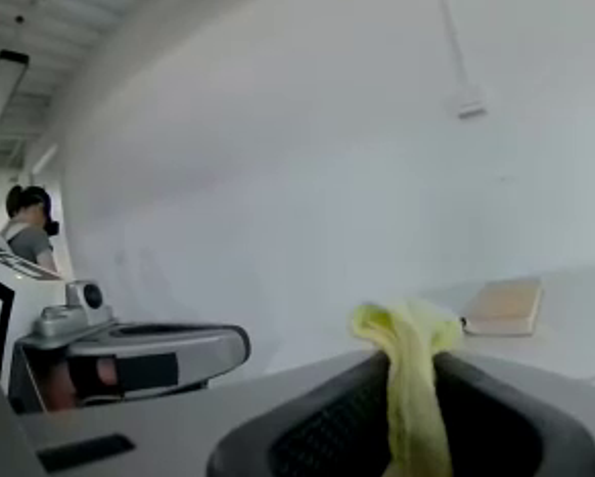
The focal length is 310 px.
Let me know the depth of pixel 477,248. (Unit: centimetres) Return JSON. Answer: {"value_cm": 83.1}
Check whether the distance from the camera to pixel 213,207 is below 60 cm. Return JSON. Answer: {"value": false}
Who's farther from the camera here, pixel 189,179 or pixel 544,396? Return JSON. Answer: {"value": "pixel 189,179"}
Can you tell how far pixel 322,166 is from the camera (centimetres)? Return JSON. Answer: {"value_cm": 109.1}
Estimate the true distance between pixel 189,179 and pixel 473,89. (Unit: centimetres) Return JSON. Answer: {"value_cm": 127.8}
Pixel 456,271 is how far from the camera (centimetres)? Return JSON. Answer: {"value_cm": 88.0}
